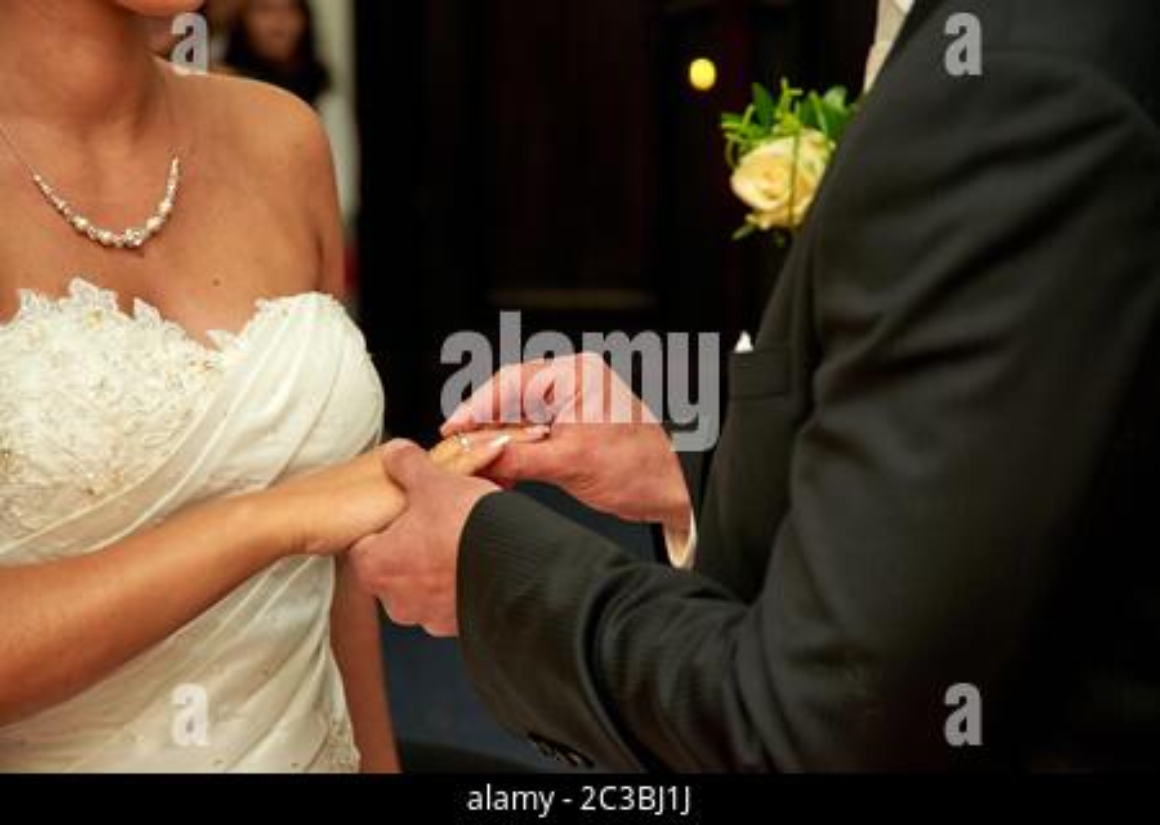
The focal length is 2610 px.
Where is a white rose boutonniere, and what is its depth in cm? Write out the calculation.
Pixel: (782, 153)
Edge pixels: (746, 235), (810, 94)
Size in the image = √((810 − 746)² + (235 − 94)²) = 155 px
Physical size ≈ 10.0 cm
Depth = focal length × physical size / size in the image = 2610 × 10.0 / 155 = 168.4 cm
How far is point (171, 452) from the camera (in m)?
1.261
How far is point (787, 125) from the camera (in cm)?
168.6
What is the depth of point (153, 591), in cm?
122.0
